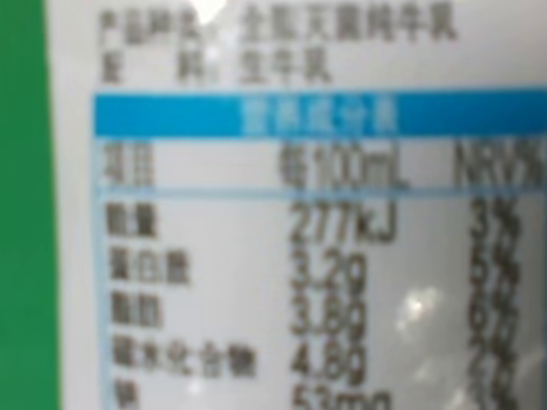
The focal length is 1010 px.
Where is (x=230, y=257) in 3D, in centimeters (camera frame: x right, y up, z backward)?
(-0.3, -0.4, -6.9)

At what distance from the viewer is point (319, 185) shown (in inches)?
2.70

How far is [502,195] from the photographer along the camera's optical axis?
7.0cm

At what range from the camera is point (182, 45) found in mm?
69

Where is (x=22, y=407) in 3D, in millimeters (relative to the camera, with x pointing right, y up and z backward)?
(-82, -66, -329)

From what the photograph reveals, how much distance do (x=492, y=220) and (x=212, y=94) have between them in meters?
0.021

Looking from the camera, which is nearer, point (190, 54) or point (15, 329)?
point (190, 54)

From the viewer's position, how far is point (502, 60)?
0.070 metres

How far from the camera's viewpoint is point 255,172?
0.069m

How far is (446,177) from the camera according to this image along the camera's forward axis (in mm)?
69

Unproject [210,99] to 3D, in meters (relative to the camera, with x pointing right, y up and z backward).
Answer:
(-0.004, 0.007, -0.069)

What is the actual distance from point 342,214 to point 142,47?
0.059 ft

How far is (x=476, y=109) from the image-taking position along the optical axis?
0.069 meters

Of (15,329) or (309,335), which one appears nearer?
(309,335)

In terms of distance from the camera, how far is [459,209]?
0.228 ft

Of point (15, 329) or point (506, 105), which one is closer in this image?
point (506, 105)

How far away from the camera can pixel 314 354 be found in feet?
0.227

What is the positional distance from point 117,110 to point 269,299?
17 mm

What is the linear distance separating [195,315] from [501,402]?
2.2 cm

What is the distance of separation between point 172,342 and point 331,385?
11mm

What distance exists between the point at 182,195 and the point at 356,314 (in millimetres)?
14
